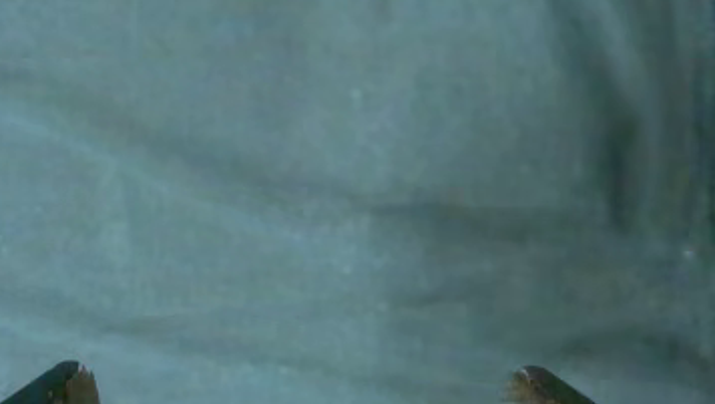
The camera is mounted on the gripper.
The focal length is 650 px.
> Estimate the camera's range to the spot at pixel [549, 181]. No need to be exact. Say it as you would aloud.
eight inches
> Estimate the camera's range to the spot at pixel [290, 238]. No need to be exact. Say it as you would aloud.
ten inches
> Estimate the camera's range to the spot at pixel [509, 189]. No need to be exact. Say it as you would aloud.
eight inches
